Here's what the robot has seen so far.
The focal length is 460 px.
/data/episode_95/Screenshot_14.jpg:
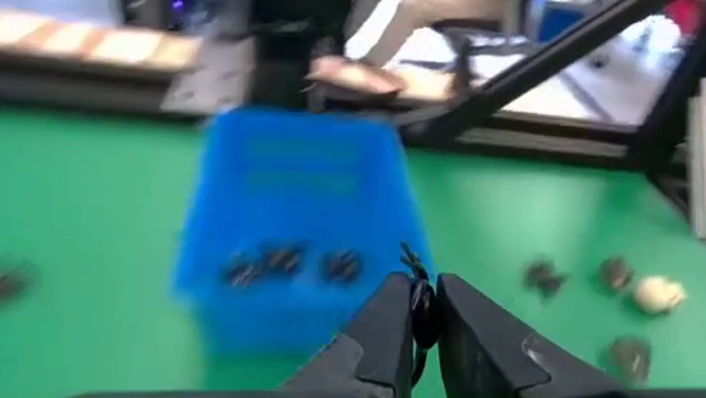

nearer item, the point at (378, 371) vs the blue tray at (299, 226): The point at (378, 371)
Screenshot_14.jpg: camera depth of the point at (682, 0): 331 millimeters
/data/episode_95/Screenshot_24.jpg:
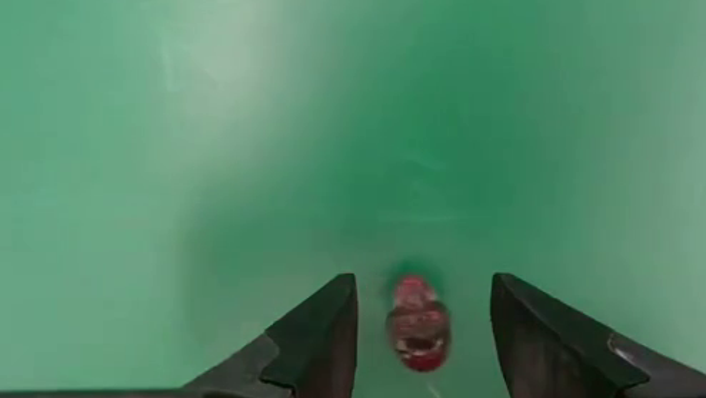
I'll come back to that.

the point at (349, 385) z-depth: 91 millimeters
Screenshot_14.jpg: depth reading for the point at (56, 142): 336 millimeters
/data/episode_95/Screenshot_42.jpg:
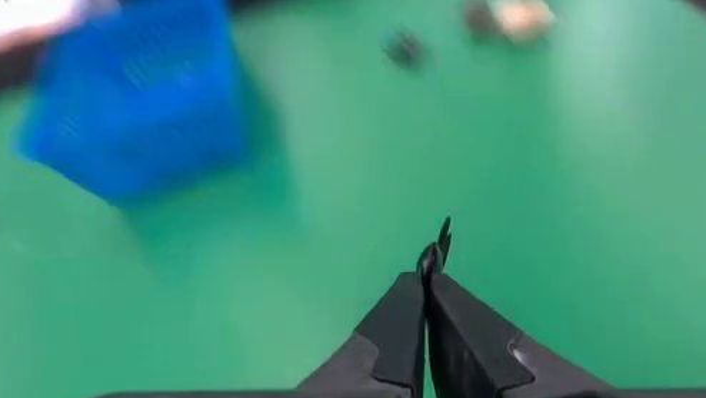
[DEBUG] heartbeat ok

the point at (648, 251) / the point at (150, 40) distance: 347 millimeters
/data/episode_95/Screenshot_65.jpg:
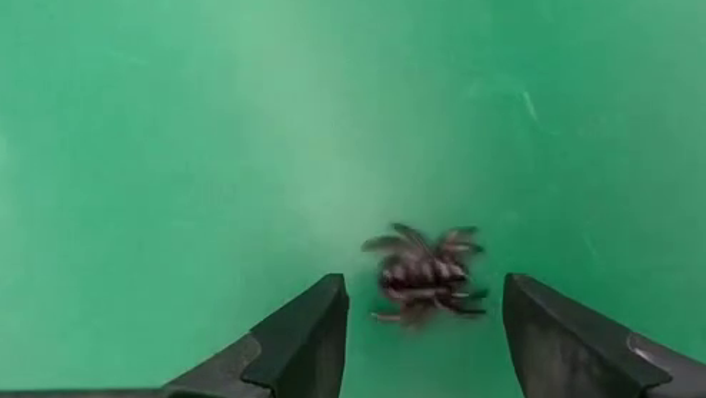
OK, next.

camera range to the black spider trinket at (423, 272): 115 millimeters
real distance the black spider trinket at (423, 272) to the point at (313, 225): 32 millimeters
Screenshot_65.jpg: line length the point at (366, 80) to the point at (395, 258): 48 millimeters
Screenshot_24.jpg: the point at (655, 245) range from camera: 121 millimeters
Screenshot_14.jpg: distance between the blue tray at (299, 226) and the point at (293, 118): 69 millimeters
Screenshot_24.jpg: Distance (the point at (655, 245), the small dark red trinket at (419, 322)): 70 millimeters
